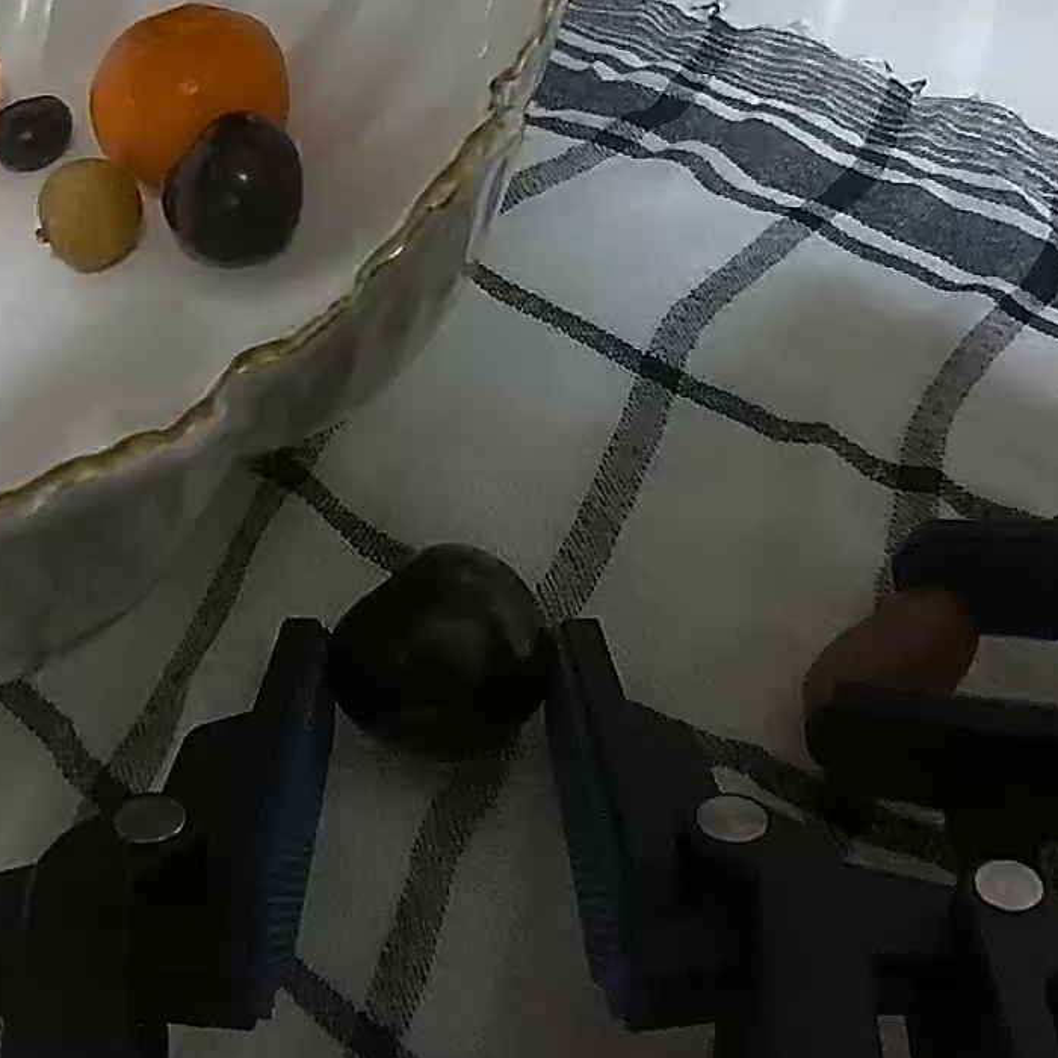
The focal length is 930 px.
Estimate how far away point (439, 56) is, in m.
0.169
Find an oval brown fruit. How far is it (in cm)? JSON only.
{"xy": [895, 644], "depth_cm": 11.5}
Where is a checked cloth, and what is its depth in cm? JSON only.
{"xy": [751, 366], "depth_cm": 16.9}
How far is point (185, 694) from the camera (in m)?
0.132
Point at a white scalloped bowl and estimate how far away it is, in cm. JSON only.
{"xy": [207, 423], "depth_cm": 8.8}
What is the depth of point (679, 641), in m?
0.134
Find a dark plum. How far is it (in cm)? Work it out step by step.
Location: (440, 644)
Edges: (368, 731), (525, 585)
Apparent span = sqrt((525 - 368)**2 + (731 - 585)**2) = 214 px
Physical span ~ 2.8 cm
Distance = focal length * physical span / apparent span = 930 * 2.8 / 214 = 12.2 cm
